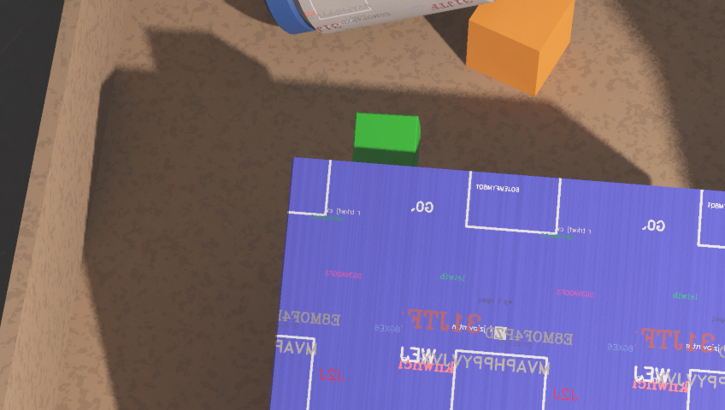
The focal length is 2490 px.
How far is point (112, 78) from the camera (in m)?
1.270
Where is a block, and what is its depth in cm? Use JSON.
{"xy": [386, 139], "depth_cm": 113.7}
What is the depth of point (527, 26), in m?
1.246
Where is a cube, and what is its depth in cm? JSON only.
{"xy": [519, 40], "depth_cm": 124.1}
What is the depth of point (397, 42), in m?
1.290
